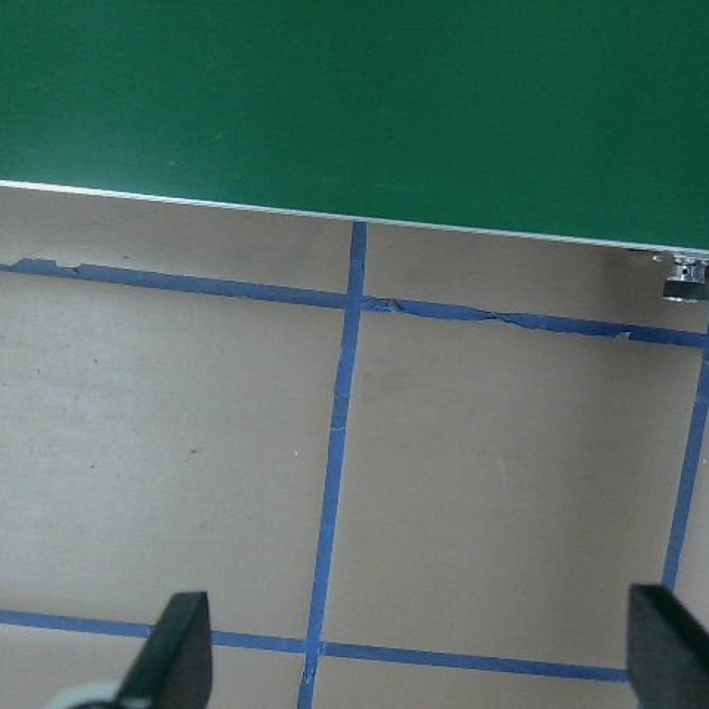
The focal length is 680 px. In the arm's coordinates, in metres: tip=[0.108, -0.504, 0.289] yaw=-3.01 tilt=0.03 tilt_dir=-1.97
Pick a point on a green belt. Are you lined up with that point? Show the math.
Green belt: pixel (362, 90)
Going straight down, the gripper lands at: (377, 413)
Error right in the picture ≈ -0.008 m
Error up in the picture ≈ 0.182 m
Picture right, in the arm's axes = (cos(yaw), sin(yaw)) = (cos(-3.01), sin(-3.01)) = (-0.991, -0.131)
Picture up, in the arm's axes = (-sin(yaw), cos(yaw)) = (0.131, -0.991)
Move = error right * picture right + error up * picture up = -0.008 * (-0.991, -0.131) + 0.182 * (0.131, -0.991) = (0.032, -0.179) m
Goal = tip + move = (0.108, -0.504) + (0.032, -0.179) = (0.140, -0.683) m
Length of the move = sqrt(0.032^2 + (-0.179)^2) = 0.182 m
Lined up (within 0.02 m)? 0.182 >= 0.02, so no
